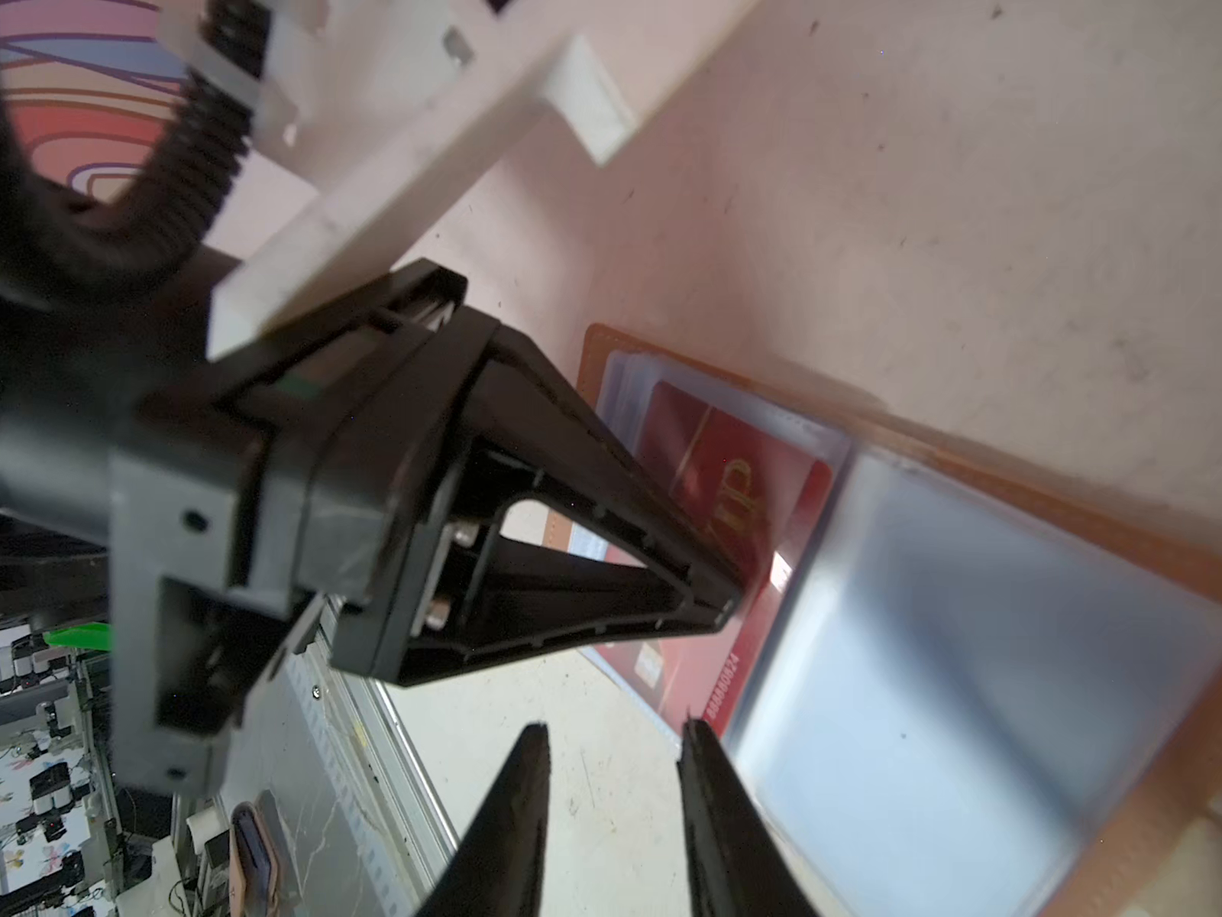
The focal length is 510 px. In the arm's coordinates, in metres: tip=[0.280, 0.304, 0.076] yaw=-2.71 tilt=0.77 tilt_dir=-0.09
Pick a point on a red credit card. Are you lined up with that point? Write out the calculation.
Red credit card: at (736, 484)
Spot straight below the gripper: (750, 635)
Offset right in the image ~ -0.006 m
Offset up in the image ~ 0.038 m
Image right, in the arm's axes = (cos(yaw), sin(yaw)) = (cos(-2.71), sin(-2.71)) = (-0.908, -0.418)
Image up, in the arm's axes = (-sin(yaw), cos(yaw)) = (0.418, -0.908)
Move = offset right * image right + offset up * image up = -0.006 * (-0.908, -0.418) + 0.038 * (0.418, -0.908) = (0.021, -0.032) m
New position = tip + move = (0.280, 0.304) + (0.021, -0.032) = (0.301, 0.272) m
Distance to move = sqrt(0.021**2 + (-0.032)**2) = 0.038 m
Lined up (within 0.02 m)? 0.038 >= 0.02, so no
